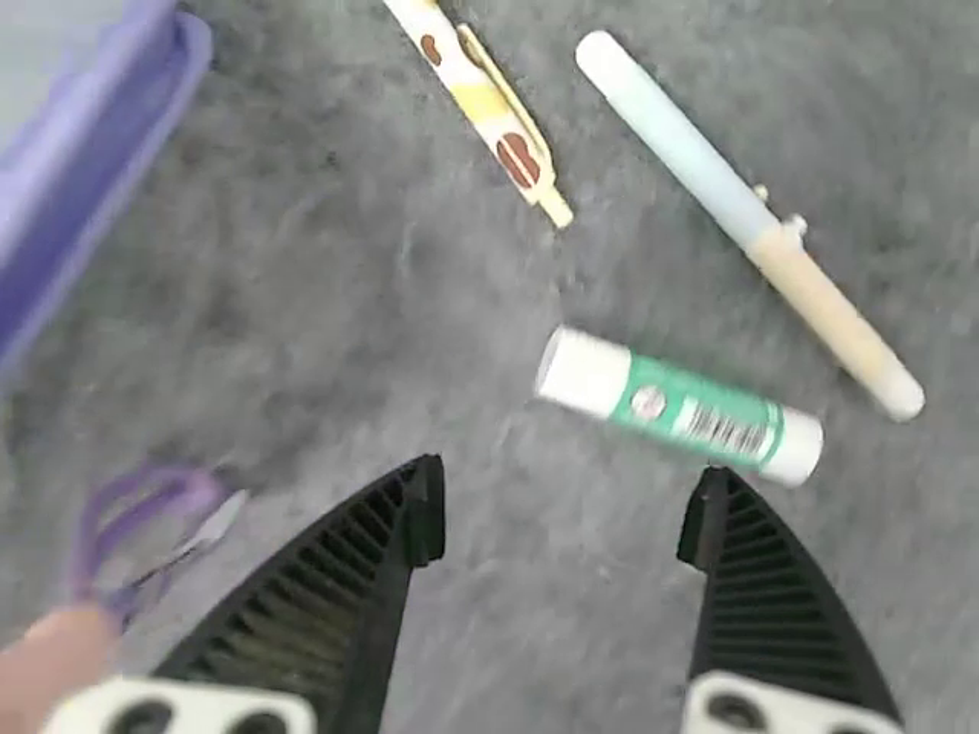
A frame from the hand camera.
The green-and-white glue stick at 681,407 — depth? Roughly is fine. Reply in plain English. Roughly 20 cm.
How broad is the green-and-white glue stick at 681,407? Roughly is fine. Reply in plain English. Close to 2 cm.
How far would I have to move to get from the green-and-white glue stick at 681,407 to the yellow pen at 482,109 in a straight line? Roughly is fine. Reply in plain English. I get 10 cm.
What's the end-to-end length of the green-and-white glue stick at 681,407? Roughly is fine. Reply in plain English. I'd put the green-and-white glue stick at 681,407 at 9 cm.
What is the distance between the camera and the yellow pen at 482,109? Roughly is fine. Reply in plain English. 20 cm or so.
